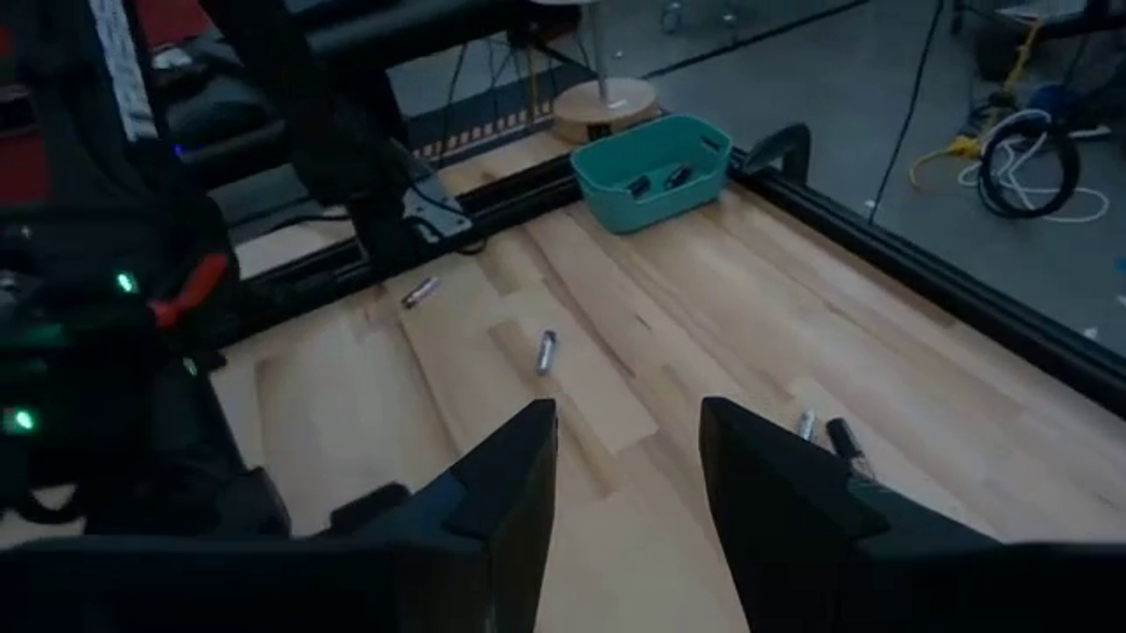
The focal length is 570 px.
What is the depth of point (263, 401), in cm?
48.8
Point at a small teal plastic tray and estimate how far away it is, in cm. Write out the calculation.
Location: (674, 141)
Edges: (584, 197), (731, 143)
Span in the image = √((731 - 584)² + (197 - 143)²) = 157 px
True span ≈ 16.4 cm
Depth = focal length · true span / span in the image = 570 · 16.4 / 157 = 59.5 cm
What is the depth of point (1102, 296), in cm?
150.2
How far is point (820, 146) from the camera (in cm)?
223.1
